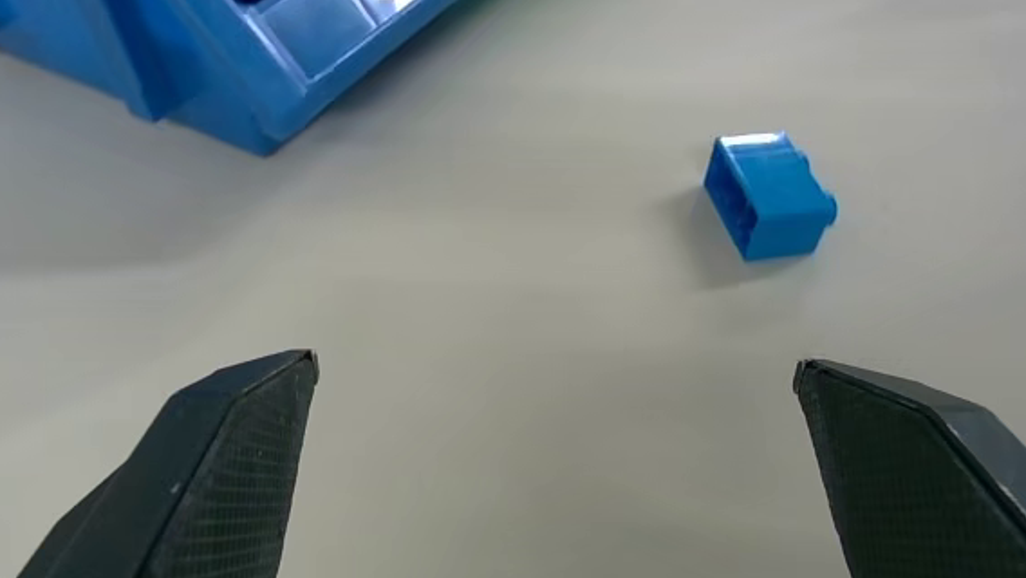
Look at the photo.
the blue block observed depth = 0.17 meters
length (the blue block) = 0.04 meters
